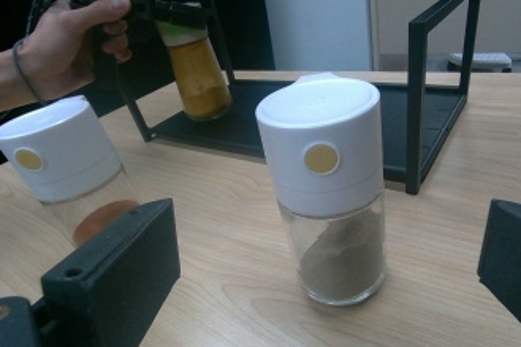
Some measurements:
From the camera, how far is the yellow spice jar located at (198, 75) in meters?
Roughly 0.431 m.

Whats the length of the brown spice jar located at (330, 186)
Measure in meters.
Roughly 0.136 m.

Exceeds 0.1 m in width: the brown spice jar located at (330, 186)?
No.

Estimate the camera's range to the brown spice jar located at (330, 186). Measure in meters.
Roughly 0.157 m.

